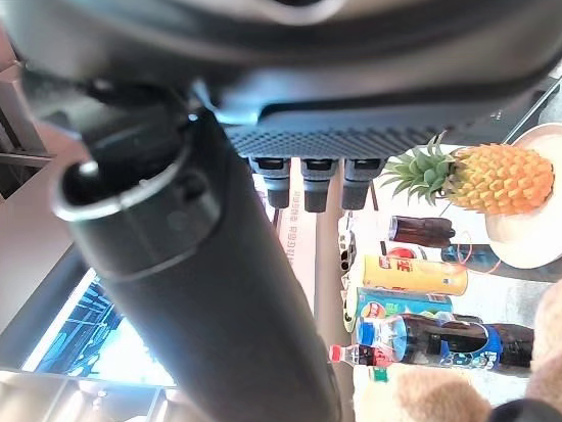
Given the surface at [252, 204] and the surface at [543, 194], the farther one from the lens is the surface at [543, 194].
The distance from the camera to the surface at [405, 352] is 35.8 centimeters.
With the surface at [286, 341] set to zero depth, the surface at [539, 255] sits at 26.9 centimeters.
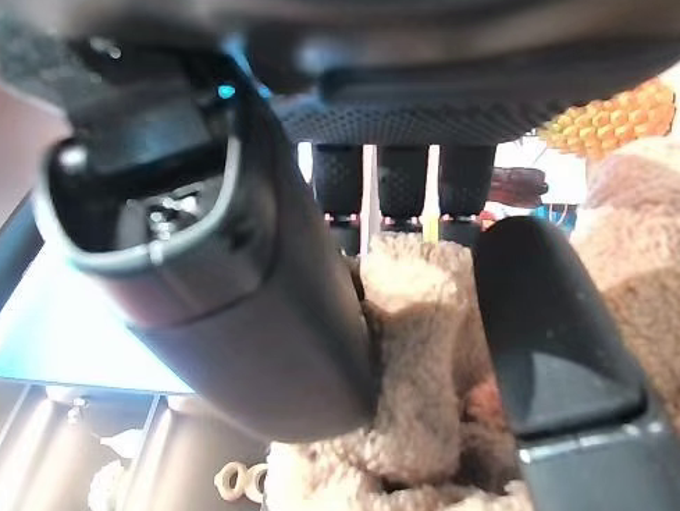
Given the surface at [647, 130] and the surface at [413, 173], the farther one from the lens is the surface at [647, 130].
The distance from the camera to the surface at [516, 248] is 8.3 centimeters.
